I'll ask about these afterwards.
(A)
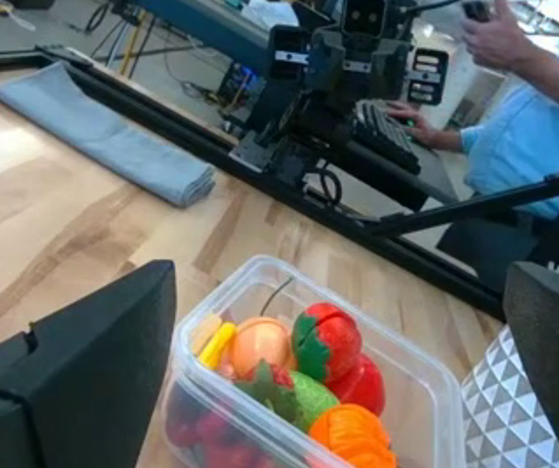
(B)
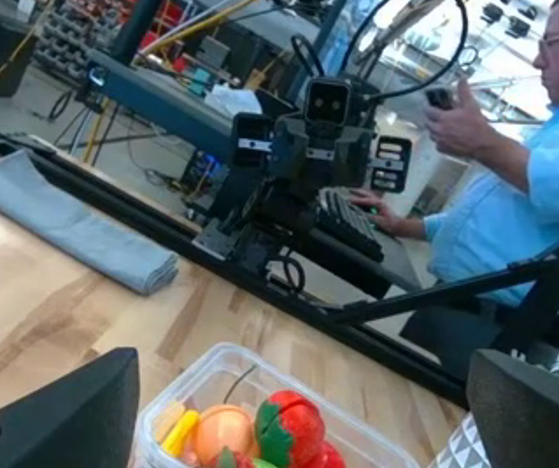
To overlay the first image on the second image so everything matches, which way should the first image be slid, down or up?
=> Down.
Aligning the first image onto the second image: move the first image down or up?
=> Down.
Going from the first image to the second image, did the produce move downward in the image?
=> Yes.
